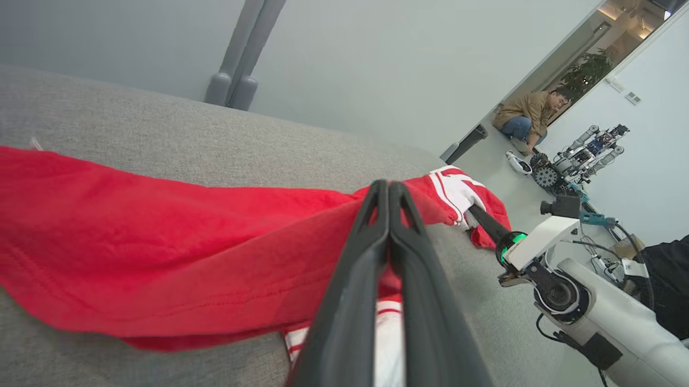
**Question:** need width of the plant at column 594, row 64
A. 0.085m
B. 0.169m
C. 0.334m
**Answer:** C

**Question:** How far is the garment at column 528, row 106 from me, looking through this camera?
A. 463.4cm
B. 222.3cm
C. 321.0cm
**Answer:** C

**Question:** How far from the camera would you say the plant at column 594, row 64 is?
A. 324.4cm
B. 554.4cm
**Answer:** A

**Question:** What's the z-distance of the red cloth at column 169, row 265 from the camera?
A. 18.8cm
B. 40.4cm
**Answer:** A

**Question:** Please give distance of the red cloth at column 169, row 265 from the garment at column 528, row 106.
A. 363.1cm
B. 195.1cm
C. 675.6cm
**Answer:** A

